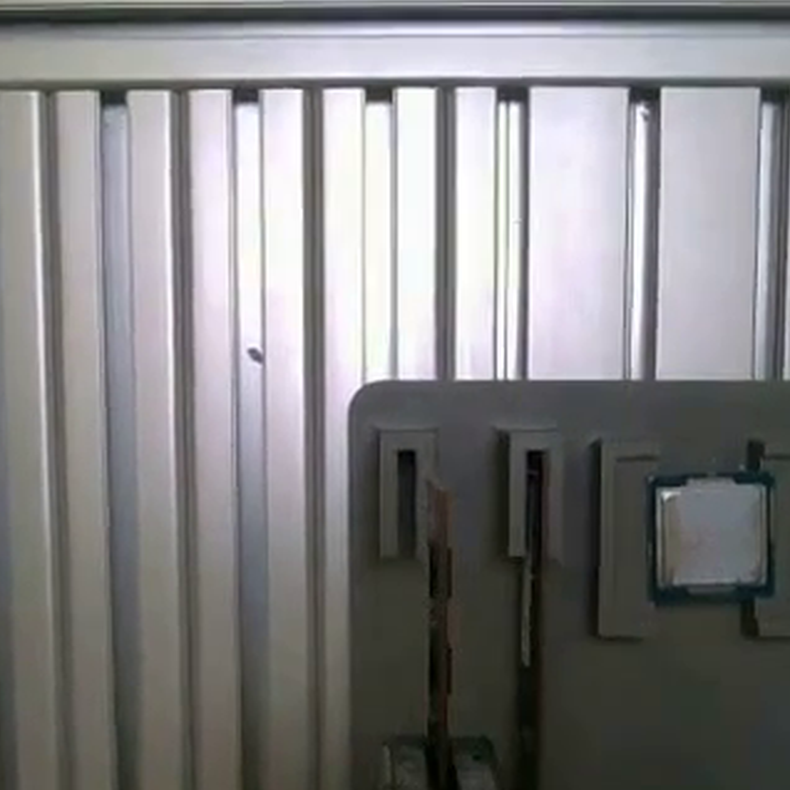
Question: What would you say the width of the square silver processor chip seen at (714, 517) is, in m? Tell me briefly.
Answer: Measured across, the square silver processor chip seen at (714, 517) comes to 0.033 m.

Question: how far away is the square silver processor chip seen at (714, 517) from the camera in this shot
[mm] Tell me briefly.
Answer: The camera is separated from the square silver processor chip seen at (714, 517) by 282 mm.

